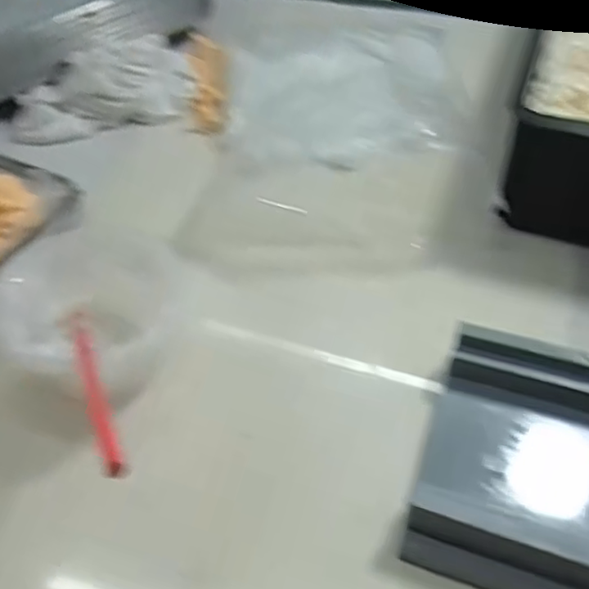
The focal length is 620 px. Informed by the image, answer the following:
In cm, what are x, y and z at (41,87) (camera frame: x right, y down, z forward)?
(-24.2, -19.8, 59.6)

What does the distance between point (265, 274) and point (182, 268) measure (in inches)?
2.43

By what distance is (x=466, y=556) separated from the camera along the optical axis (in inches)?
13.26

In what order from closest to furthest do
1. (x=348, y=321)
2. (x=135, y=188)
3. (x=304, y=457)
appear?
(x=304, y=457) < (x=348, y=321) < (x=135, y=188)

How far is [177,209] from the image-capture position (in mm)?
482

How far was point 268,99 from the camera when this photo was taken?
517mm

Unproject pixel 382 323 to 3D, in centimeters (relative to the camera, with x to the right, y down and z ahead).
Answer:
(6.3, 2.1, 44.9)

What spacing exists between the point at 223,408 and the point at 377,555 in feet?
0.408

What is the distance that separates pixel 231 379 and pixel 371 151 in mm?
229

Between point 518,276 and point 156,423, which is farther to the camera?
point 518,276

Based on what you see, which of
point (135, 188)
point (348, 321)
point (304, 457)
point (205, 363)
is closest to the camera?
point (304, 457)

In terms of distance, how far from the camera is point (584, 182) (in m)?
0.587

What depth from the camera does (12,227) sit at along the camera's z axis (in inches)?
18.24

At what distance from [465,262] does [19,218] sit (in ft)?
1.112

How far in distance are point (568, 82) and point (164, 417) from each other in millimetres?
436

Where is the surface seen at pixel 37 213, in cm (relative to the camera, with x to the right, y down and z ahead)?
(-19.7, -6.2, 47.7)

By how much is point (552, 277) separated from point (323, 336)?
0.570ft

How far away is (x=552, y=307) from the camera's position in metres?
0.441

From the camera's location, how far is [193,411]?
1.249ft

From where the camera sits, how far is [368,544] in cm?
33.0

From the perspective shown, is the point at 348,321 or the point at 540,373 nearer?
the point at 540,373

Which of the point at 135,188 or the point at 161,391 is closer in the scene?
the point at 161,391

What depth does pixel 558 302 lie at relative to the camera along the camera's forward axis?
0.443m
